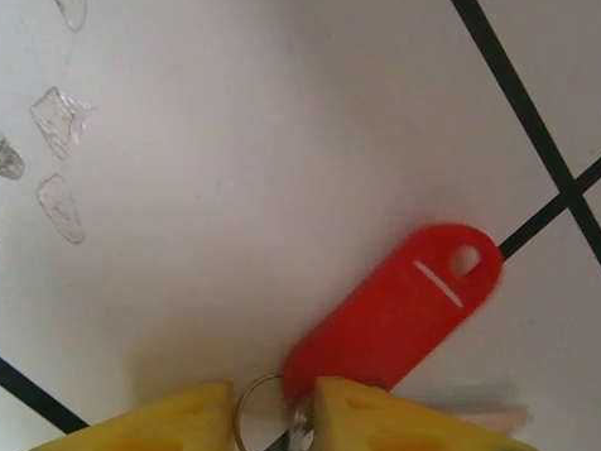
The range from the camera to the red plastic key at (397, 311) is 3.8 inches.
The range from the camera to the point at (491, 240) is 3.9 inches.
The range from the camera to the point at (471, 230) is 3.8 inches.
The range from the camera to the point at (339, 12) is 3.1 inches.
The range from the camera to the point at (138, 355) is 3.4 inches.
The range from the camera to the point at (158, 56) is 2.9 inches.
